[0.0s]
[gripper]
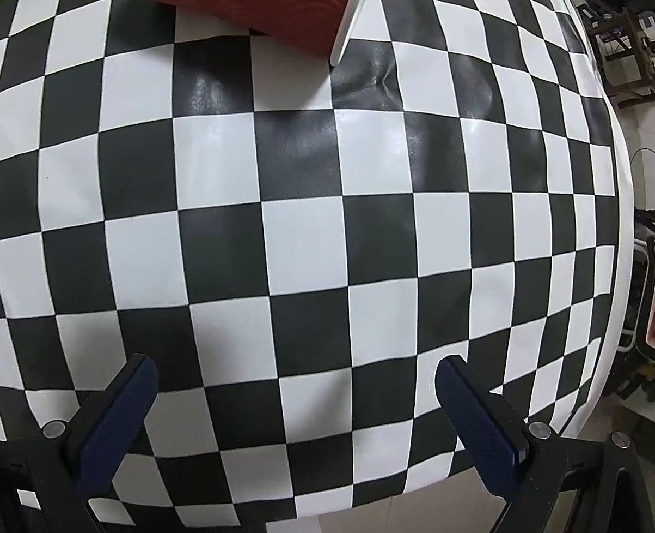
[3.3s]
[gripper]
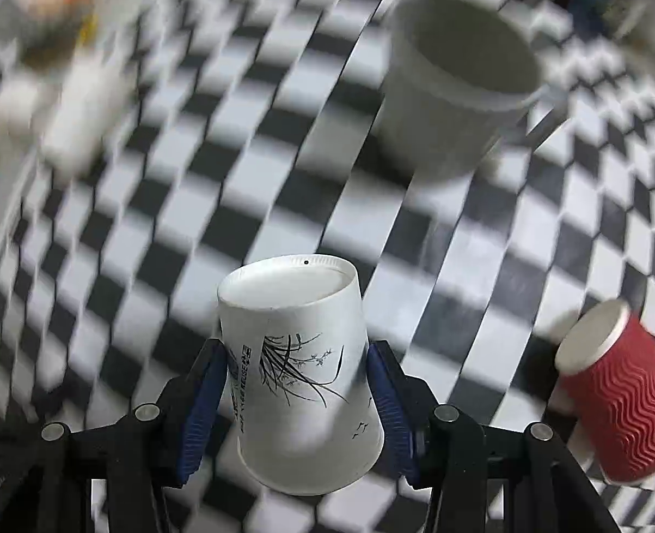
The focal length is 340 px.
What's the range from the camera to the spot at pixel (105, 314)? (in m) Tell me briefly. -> Maybe 0.155 m.
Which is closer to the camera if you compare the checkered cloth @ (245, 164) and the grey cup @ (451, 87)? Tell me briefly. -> The grey cup is closer to the camera.
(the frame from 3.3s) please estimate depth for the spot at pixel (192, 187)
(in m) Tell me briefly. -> Around 0.161 m.
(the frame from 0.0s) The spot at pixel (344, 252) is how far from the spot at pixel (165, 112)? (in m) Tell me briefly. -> Looks like 0.119 m.
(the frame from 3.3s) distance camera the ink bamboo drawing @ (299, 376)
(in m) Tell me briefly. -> That's 0.097 m.
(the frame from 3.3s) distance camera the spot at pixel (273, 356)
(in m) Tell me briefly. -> Somewhere near 0.095 m.
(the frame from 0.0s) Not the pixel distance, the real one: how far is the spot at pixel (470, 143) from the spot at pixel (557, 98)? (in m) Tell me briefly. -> That's roughly 0.125 m.
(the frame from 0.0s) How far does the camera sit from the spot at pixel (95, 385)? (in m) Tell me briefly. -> 0.148 m.
